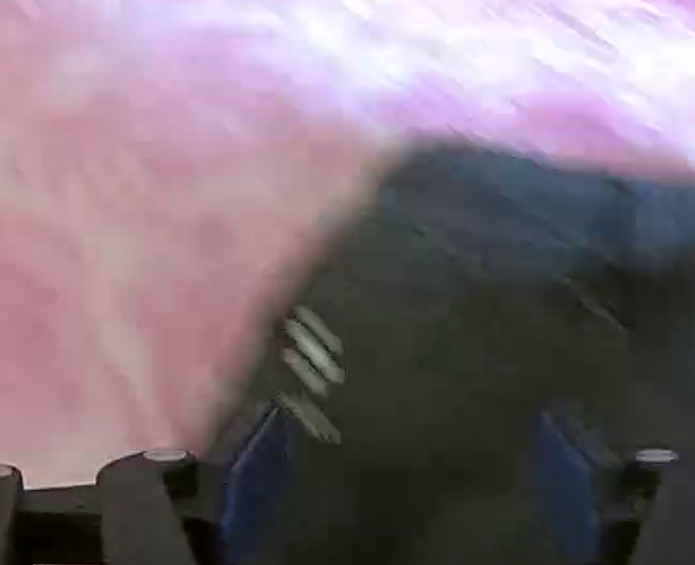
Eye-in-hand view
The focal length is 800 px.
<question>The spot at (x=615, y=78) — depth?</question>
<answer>0.310 m</answer>
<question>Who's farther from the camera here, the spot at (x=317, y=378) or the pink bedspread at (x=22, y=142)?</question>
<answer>The pink bedspread at (x=22, y=142)</answer>
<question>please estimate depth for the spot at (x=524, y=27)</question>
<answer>0.325 m</answer>
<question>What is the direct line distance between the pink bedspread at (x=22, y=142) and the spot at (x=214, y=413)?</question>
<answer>0.149 m</answer>
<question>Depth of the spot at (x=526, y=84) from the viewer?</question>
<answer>0.309 m</answer>
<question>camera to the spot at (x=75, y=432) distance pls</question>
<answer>0.251 m</answer>
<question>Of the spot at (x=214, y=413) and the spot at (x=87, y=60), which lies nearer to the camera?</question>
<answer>The spot at (x=214, y=413)</answer>
